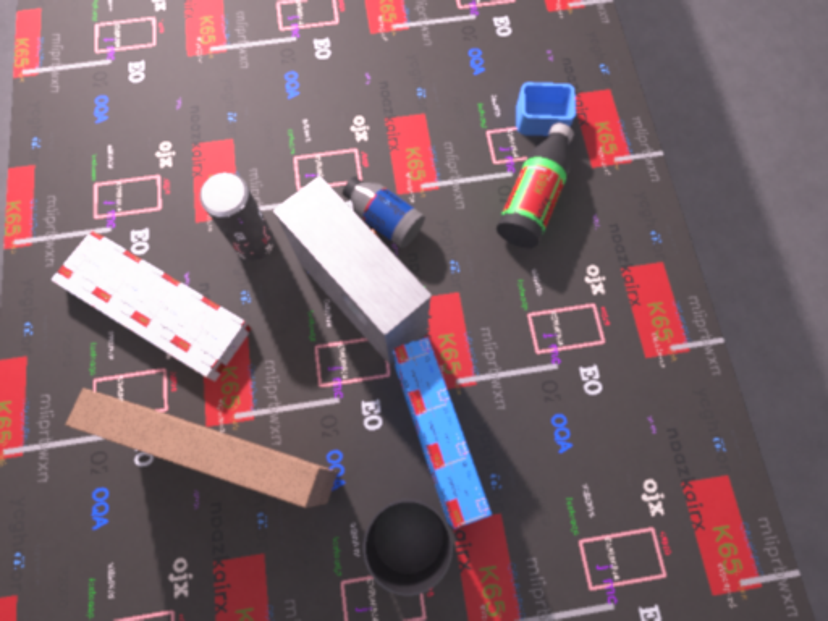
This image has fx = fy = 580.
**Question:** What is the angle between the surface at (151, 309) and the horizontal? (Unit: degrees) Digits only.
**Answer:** 0

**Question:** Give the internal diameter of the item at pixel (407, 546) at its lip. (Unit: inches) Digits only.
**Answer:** 3

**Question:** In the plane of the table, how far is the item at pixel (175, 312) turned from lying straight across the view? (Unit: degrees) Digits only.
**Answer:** 31

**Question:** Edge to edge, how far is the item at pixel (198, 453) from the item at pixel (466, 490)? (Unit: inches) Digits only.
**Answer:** 4

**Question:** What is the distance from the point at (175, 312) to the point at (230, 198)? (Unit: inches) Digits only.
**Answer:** 7

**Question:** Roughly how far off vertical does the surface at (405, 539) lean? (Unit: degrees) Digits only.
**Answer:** 90

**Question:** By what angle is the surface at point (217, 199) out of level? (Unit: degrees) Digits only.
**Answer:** 1

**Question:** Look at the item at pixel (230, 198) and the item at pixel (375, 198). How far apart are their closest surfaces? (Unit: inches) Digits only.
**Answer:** 4

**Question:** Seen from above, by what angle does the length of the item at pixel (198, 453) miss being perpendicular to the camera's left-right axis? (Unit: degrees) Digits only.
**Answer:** 73

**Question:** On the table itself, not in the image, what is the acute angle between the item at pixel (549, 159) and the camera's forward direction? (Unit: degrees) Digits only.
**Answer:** 23

